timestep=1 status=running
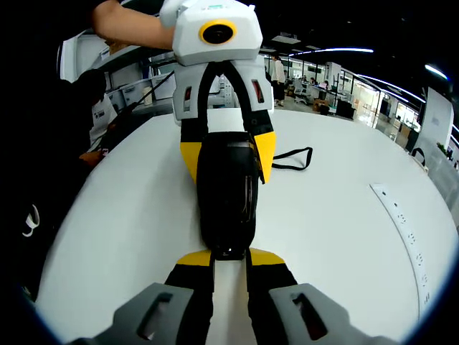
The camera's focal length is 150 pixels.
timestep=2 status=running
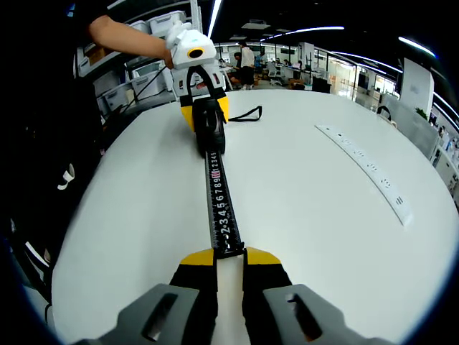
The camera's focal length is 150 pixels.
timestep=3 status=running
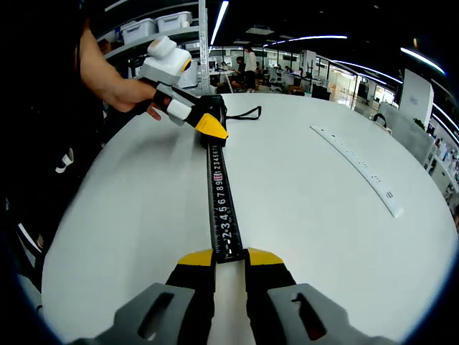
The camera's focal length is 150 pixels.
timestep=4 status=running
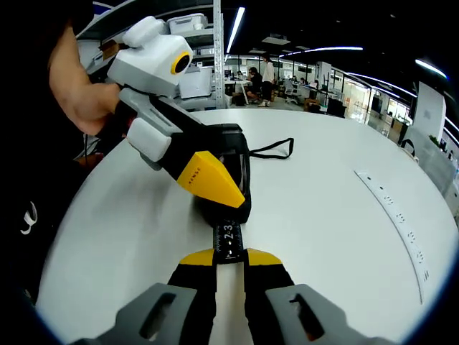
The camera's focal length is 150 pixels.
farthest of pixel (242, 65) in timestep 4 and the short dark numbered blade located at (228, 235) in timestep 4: pixel (242, 65) in timestep 4
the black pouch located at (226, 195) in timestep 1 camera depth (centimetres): 9.8
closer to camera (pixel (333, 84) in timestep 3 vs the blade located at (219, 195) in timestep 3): blade located at (219, 195) in timestep 3
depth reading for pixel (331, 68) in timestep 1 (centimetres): 342.5
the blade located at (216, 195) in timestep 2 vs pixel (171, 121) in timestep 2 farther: pixel (171, 121) in timestep 2
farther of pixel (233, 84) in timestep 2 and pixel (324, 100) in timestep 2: pixel (233, 84) in timestep 2
